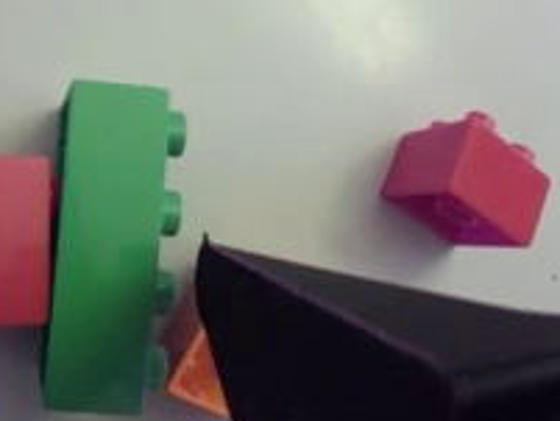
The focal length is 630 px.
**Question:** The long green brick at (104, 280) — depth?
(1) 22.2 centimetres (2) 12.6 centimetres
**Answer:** 2

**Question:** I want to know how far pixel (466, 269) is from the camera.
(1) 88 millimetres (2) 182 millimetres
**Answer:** 2

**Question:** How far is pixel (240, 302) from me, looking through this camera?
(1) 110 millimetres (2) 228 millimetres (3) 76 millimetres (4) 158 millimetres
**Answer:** 1

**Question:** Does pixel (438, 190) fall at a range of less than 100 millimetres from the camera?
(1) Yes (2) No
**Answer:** 2

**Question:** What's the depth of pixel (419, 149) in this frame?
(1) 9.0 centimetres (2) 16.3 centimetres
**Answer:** 2

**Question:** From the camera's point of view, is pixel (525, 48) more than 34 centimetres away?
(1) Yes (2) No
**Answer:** 2

